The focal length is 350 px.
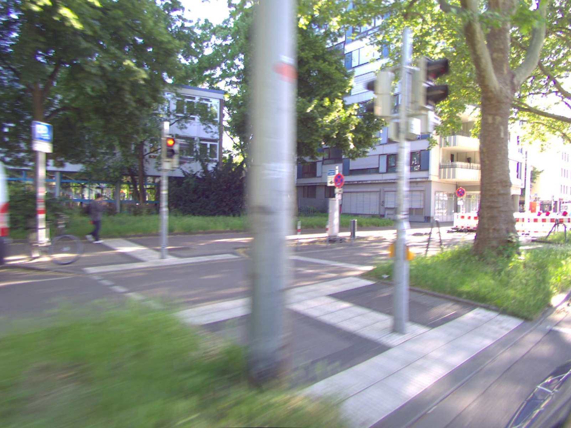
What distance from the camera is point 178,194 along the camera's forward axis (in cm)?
2545

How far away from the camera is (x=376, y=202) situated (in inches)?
1415

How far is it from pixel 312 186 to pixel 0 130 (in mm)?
35124

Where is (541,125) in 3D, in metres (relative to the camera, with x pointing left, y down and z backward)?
(-19.56, -6.58, -28.42)

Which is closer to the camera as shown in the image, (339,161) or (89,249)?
(89,249)

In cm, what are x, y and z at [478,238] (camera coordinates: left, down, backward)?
(-448, 56, -858)

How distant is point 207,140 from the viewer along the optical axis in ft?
110

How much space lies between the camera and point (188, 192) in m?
25.7

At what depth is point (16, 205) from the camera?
39.2 ft

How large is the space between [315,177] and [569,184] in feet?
165

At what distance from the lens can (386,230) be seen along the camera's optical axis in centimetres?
2041

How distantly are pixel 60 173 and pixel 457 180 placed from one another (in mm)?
35776

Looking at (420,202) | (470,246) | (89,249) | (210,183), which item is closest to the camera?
(470,246)

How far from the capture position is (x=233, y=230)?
16.4 meters

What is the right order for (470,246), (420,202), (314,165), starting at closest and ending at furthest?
(470,246)
(420,202)
(314,165)

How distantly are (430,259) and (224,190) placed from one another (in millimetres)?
21218

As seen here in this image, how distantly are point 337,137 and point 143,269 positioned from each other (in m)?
12.9

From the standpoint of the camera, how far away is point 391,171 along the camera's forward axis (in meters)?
34.8

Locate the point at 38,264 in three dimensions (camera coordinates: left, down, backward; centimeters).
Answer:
(555, 110, -763)

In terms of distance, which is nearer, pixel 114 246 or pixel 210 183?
pixel 114 246

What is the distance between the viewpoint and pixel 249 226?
17.2 meters

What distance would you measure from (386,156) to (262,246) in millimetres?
25837

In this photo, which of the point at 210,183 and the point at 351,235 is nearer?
the point at 351,235
